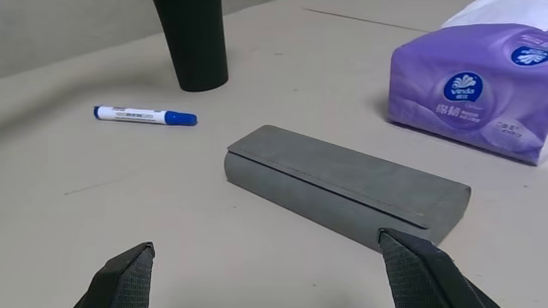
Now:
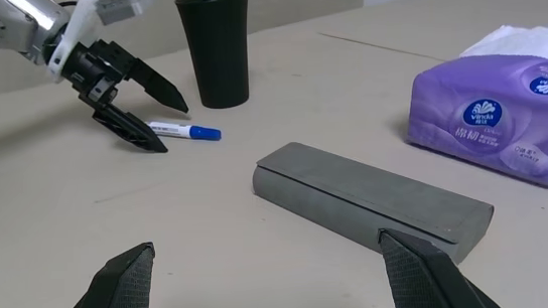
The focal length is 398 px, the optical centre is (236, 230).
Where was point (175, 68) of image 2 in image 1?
[152, 53]
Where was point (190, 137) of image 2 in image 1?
[166, 123]
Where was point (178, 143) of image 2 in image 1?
[153, 129]
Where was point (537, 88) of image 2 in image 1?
[519, 58]
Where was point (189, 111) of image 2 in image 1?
[166, 95]
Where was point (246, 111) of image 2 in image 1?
[224, 93]
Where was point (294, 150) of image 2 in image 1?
[267, 133]
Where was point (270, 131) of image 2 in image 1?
[248, 114]
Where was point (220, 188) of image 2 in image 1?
[192, 176]
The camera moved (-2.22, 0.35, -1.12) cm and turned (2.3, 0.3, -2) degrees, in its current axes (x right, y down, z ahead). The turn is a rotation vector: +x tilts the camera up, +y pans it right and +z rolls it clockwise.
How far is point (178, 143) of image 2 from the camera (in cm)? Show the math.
Same point in image 1: (153, 129)
Lens distortion: small
With the camera's turn undone = (153, 129) rotated by (-2.3, -0.3, 2) degrees = (155, 143)
Parallax in x = 155 − 178 = -23 px
Pixels from centre = 155 − 236 = -81 px
Depth = (focal length × move right − pixels from centre × move ahead) / parallax = (398 × (-2.22) − (-81) × (-1.12)) / (-23) = (-883.56 − 90.72) / (-23) = -974.28 / (-23) = 42.4 cm
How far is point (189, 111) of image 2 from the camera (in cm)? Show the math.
Same point in image 1: (166, 95)
Lens distortion: small
With the camera's turn undone = (166, 95) rotated by (-2.3, -0.3, 2) degrees = (169, 110)
Parallax in x = 169 − 189 = -20 px
Pixels from centre = 169 − 236 = -67 px
Depth = (focal length × move right − pixels from centre × move ahead) / parallax = (398 × (-2.22) − (-67) × (-1.12)) / (-20) = (-883.56 − 75.04) / (-20) = -958.6 / (-20) = 47.9 cm
